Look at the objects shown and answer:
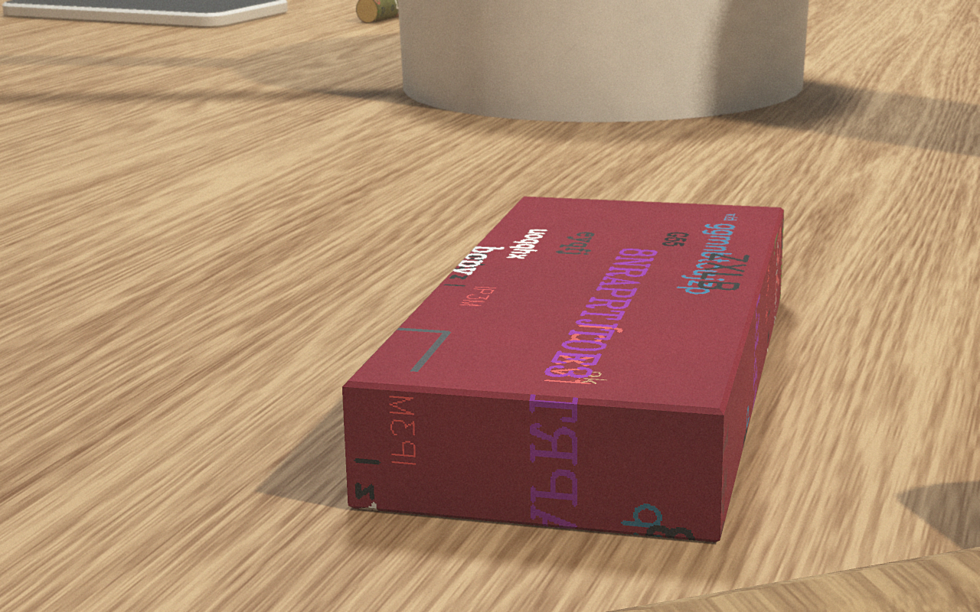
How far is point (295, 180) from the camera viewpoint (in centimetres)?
49.4

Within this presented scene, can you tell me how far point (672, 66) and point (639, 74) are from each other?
0.041 ft

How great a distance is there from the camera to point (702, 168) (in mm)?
500

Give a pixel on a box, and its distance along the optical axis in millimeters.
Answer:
(576, 372), 258 millimeters

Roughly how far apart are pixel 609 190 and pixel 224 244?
120 millimetres

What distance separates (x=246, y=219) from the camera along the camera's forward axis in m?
0.448

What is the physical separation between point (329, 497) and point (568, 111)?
1.084 feet

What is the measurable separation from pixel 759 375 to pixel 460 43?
0.306 meters

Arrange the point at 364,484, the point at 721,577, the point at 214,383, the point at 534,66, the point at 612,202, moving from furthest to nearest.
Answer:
1. the point at 534,66
2. the point at 612,202
3. the point at 214,383
4. the point at 364,484
5. the point at 721,577

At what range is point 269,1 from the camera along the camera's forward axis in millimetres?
879

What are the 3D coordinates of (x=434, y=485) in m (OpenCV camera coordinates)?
(-0.009, 0.029, 0.257)

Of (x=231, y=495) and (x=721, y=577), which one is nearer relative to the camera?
(x=721, y=577)

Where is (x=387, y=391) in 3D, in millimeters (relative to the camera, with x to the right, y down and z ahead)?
(-17, 14, 254)

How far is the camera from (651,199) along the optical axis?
18.24 inches

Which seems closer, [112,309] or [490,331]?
[490,331]

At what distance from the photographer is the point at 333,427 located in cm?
29.8

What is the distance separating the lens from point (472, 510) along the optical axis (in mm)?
257

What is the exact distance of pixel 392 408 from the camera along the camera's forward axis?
255mm
